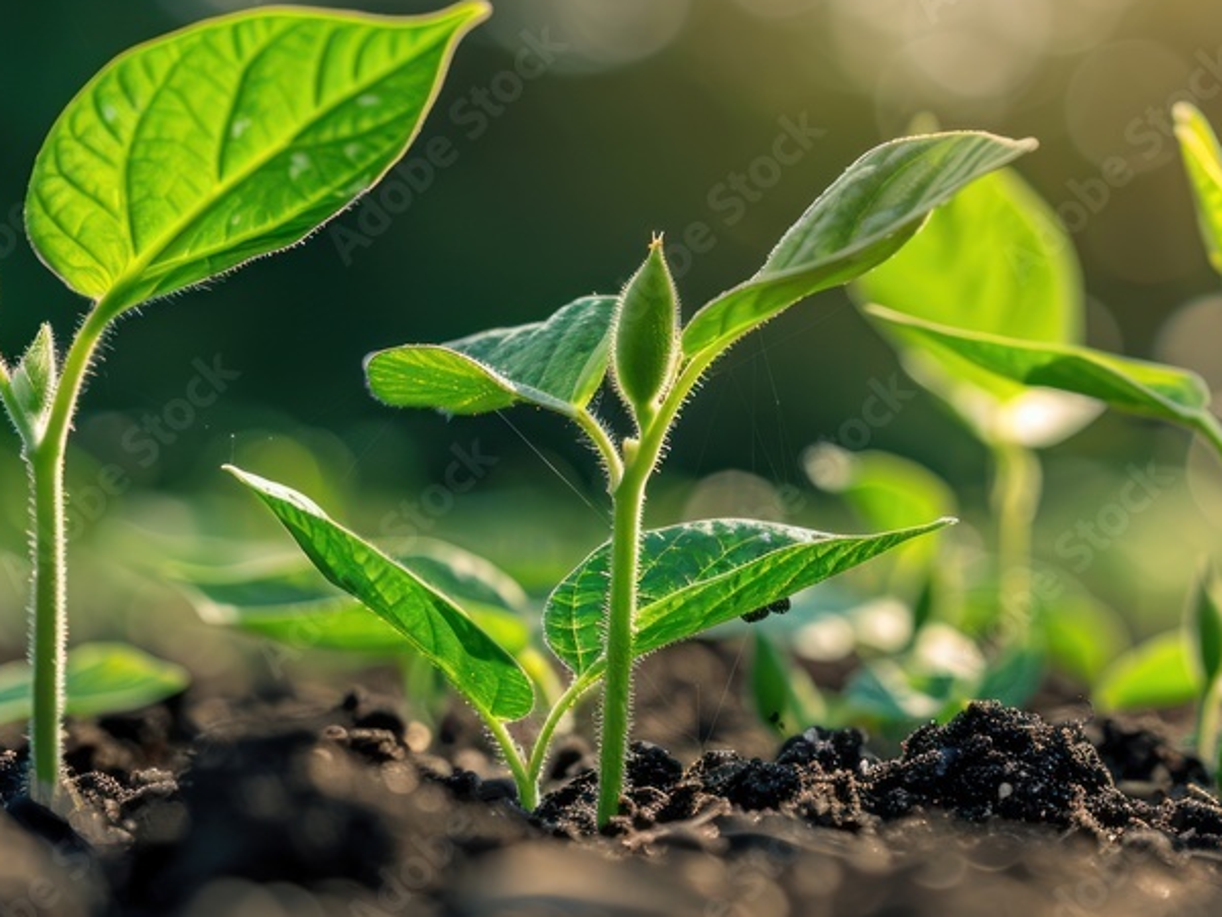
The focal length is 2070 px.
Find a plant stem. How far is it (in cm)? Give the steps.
Pixel: (51, 560)
Edges: (39, 800), (96, 308)
Span in the image = √((96 − 39)² + (800 − 308)²) = 495 px
Physical span ≈ 6.1 cm
Distance from the camera = focal length × physical span ÷ span in the image = 2070 × 6.1 ÷ 495 = 25.5 cm
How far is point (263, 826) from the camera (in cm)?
21.6
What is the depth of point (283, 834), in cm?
21.5
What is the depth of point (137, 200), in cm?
24.1
